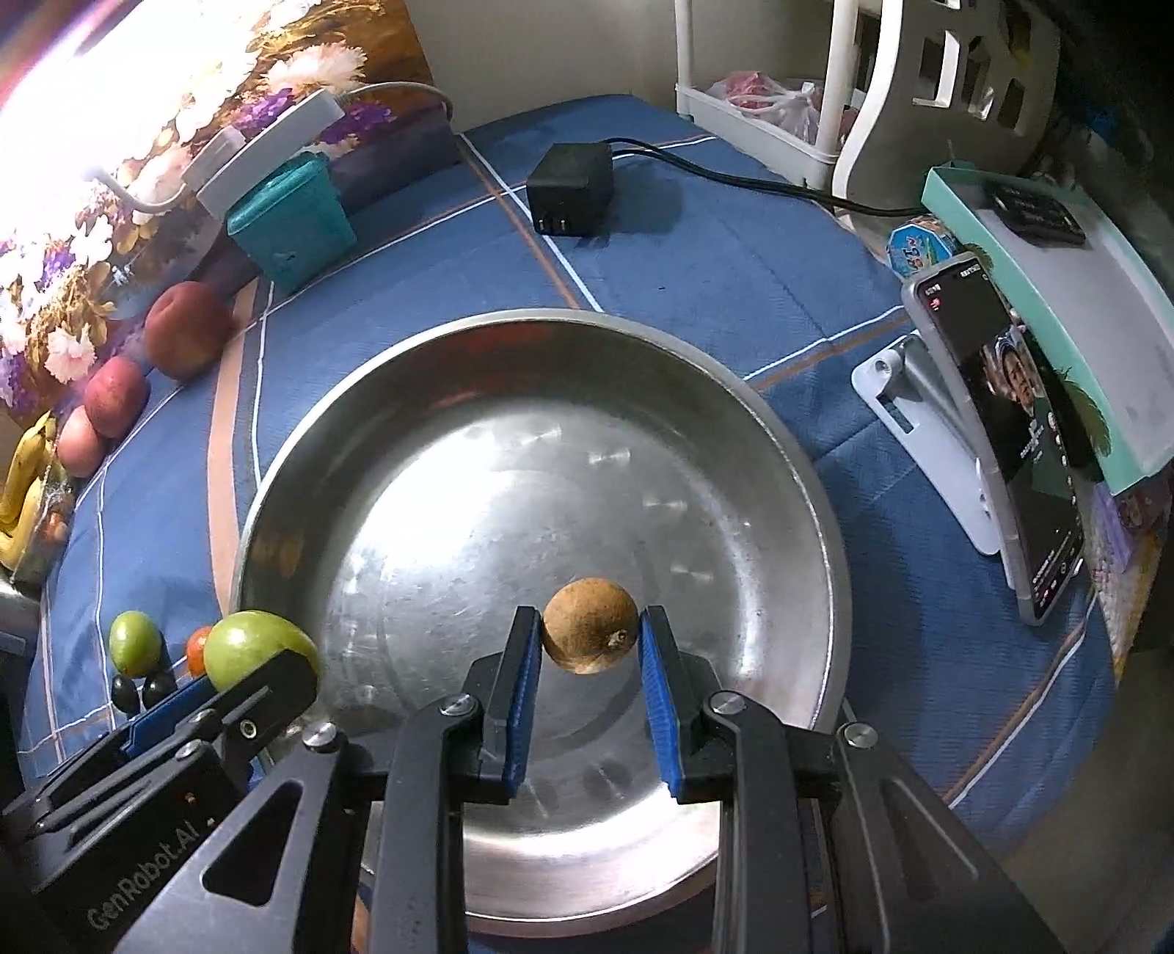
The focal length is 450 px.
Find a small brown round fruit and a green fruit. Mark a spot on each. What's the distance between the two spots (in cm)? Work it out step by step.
Small brown round fruit: pixel (593, 617), depth ≈ 10.9 cm
Green fruit: pixel (246, 637), depth ≈ 10.7 cm
Difference across the image ≈ 10.9 cm
Depth difference = 10.9 - 10.7 = 0.2 cm
Total distance = √(difference across the image² + depth difference²) = √(10.9² + 0.2²) = 10.9 cm
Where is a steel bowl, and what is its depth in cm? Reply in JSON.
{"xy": [503, 459], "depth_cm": 18.6}
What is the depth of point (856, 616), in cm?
14.8
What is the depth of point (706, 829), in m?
0.111
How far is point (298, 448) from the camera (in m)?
0.165
